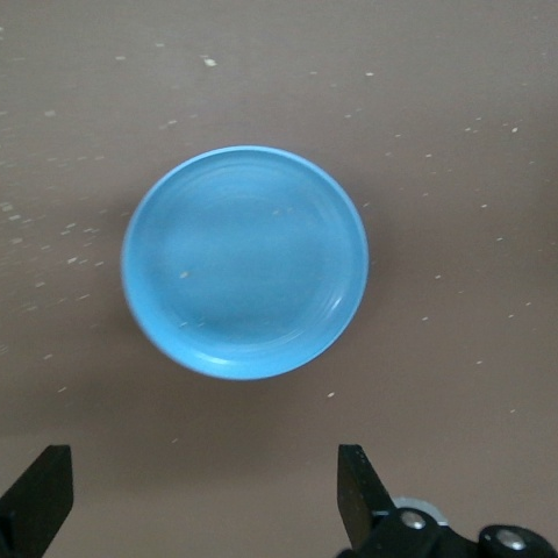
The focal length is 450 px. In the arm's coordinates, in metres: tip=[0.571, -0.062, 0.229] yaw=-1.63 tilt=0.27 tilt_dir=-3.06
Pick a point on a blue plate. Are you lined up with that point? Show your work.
Blue plate: pixel (244, 260)
Going straight down, the gripper lands at: (211, 261)
Offset right in the image: about 0.028 m
Offset up in the image: about 0.000 m
Image right, in the arm's axes = (cos(yaw), sin(yaw)) = (cos(-1.63), sin(-1.63)) = (-0.059, -0.998)
Image up, in the arm's axes = (-sin(yaw), cos(yaw)) = (0.998, -0.059)
Move = offset right * image right + offset up * image up = 0.028 * (-0.059, -0.998) + 0.000 * (0.998, -0.059) = (-0.002, -0.028) m
Target = tip + move = (0.571, -0.062) + (-0.002, -0.028) = (0.569, -0.090) m
Distance to move = sqrt((-0.002)^2 + (-0.028)^2) = 0.028 m
Lined up (within 0.02 m)? 0.028 >= 0.02, so no
